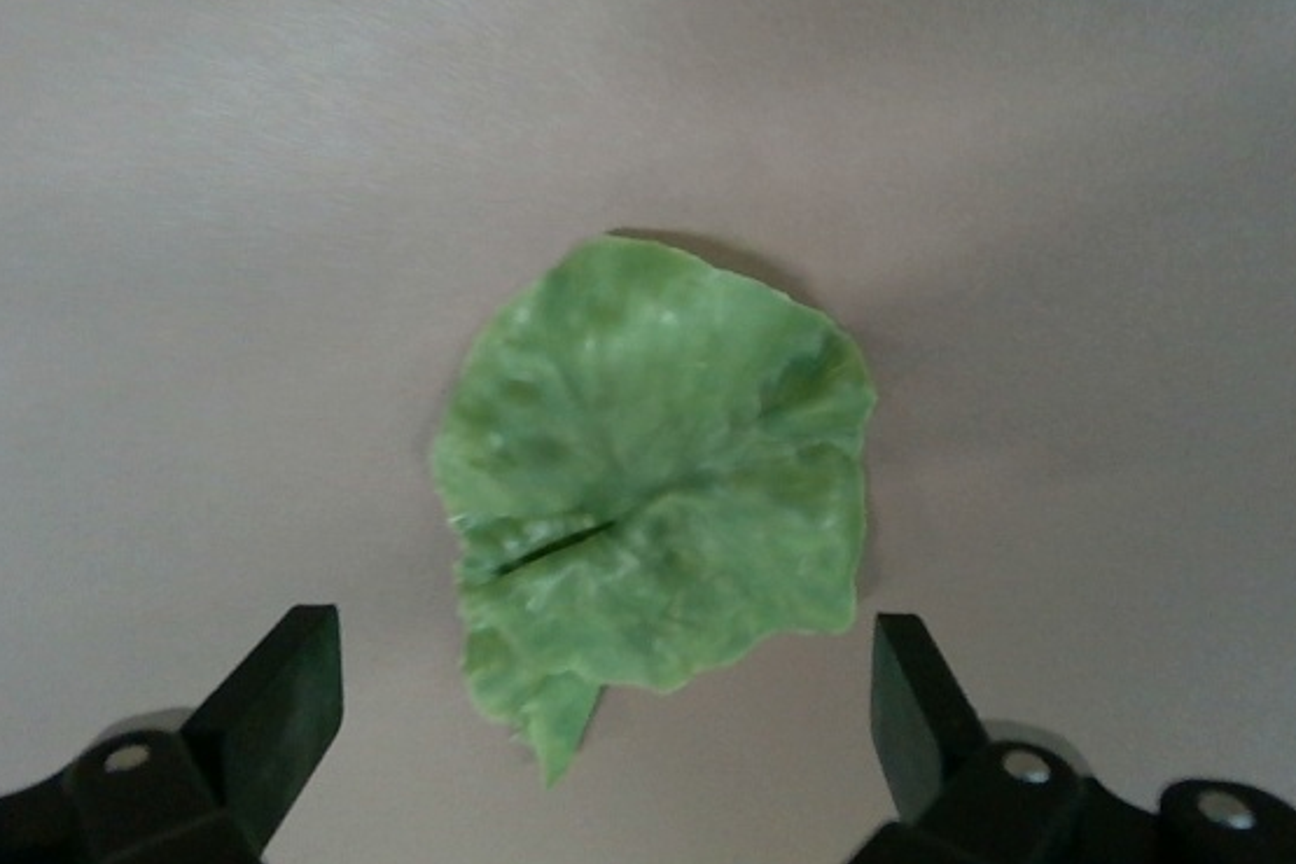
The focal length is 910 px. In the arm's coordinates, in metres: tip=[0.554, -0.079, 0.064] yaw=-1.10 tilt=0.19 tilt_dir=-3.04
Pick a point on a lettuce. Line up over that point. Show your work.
Lettuce: pixel (659, 491)
Going straight down, the gripper lands at: (635, 530)
Gap right in the image ≈ 0.006 m
Gap up in the image ≈ 0.009 m
Image right, in the arm's axes = (cos(yaw), sin(yaw)) = (cos(-1.10), sin(-1.10)) = (0.454, -0.891)
Image up, in the arm's axes = (-sin(yaw), cos(yaw)) = (0.891, 0.454)
Move = gap right × image right + gap up × image up = 0.006 × (0.454, -0.891) + 0.009 × (0.891, 0.454) = (0.011, -0.001) m
New position = tip + move = (0.554, -0.079) + (0.011, -0.001) = (0.565, -0.080) m
Length of the move = √(0.011² + (-0.001)²) = 0.011 m
Already lined up (within 0.02 m)? 0.011 < 0.02, so yes
